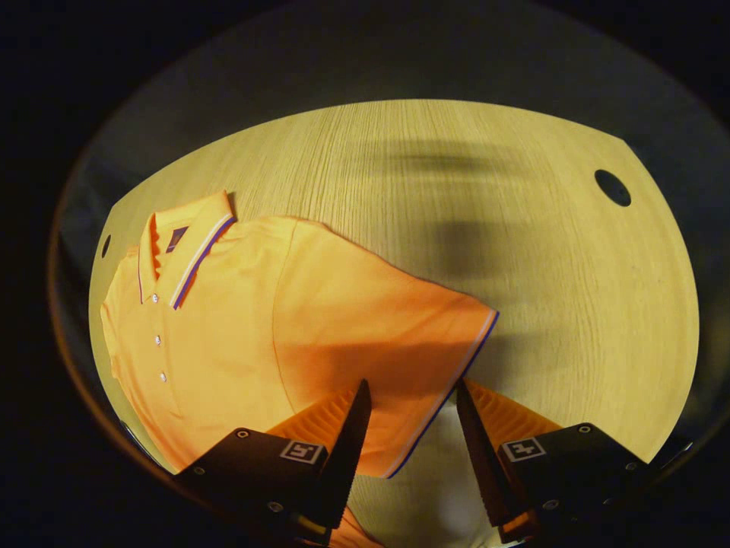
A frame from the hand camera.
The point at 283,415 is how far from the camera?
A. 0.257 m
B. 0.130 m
B
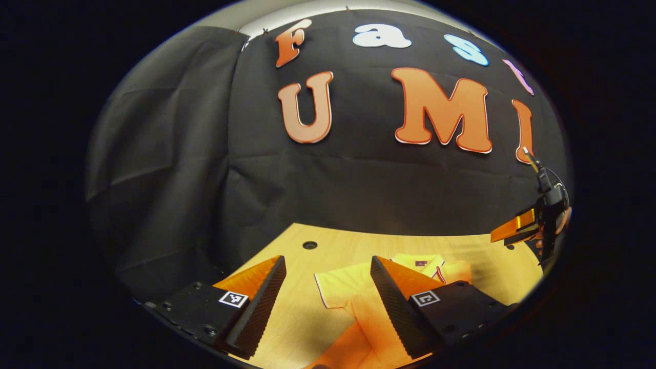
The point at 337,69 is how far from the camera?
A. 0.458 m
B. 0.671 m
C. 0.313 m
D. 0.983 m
A
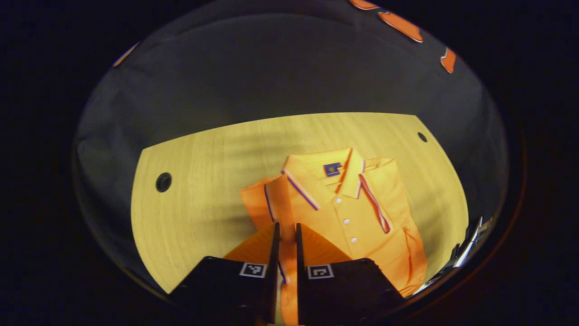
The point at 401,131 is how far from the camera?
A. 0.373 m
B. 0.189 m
A
